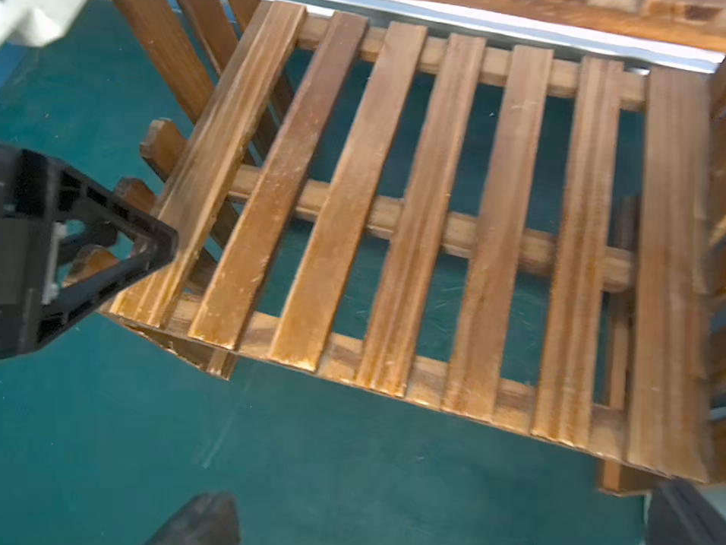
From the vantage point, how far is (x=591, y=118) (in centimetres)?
27.9

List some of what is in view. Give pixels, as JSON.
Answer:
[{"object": "shelf rack", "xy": [476, 218]}]

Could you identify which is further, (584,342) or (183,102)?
(183,102)

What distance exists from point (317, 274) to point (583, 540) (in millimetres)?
246

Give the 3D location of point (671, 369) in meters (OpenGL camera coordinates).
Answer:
(0.144, -0.042, -0.227)

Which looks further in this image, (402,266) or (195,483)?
(195,483)

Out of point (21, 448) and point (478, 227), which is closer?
point (478, 227)

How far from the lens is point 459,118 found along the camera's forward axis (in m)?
0.285

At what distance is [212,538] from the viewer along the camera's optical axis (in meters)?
0.098

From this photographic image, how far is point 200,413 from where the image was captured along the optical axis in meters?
0.398

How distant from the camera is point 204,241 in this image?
0.271 meters

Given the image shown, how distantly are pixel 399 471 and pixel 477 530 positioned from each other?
0.205 feet

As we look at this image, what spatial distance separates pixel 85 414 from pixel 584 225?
0.373m

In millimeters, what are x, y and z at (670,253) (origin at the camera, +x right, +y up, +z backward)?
(158, 9, -246)

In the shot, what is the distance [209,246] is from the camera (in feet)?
0.944

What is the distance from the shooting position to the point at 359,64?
1.129ft

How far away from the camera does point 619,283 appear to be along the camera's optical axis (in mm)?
247

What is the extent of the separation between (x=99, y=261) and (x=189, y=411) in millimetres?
190
